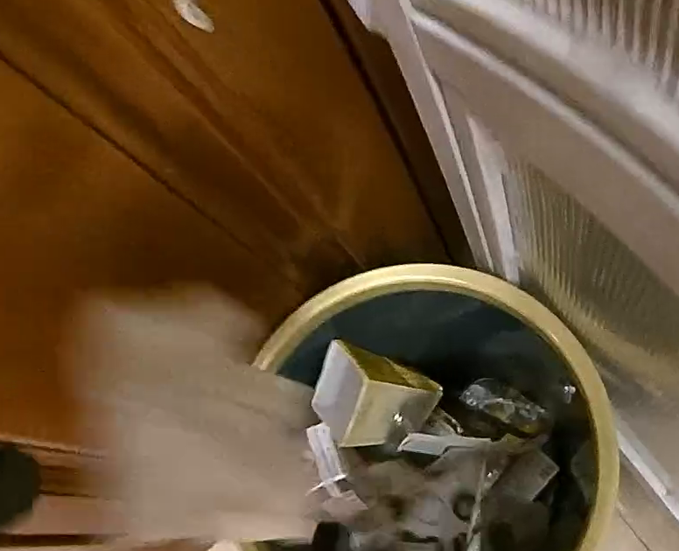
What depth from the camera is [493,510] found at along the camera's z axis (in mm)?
367

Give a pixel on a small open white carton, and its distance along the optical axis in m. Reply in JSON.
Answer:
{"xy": [367, 401], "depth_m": 0.345}

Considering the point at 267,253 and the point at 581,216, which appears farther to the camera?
the point at 267,253

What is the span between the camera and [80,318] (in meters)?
0.241

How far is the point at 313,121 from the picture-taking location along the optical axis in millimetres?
242

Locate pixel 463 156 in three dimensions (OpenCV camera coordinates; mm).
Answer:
(47, -48, 204)

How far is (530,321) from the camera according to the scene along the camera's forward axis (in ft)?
0.922

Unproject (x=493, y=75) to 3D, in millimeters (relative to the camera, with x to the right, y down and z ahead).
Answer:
(38, -55, 132)

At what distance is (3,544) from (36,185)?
0.862ft

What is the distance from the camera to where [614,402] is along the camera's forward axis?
0.299 m

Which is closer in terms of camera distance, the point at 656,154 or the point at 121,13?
the point at 656,154

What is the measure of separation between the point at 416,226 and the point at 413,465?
175 mm

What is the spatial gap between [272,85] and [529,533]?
1.143 ft

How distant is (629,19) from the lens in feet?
0.289

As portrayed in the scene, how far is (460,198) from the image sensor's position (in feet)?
0.819

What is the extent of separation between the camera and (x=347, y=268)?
34.8 centimetres

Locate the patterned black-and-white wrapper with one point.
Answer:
(420, 540)

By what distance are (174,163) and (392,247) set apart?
0.176 metres

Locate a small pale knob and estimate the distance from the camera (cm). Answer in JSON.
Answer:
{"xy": [192, 3], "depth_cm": 17.0}

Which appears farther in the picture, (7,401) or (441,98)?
(7,401)
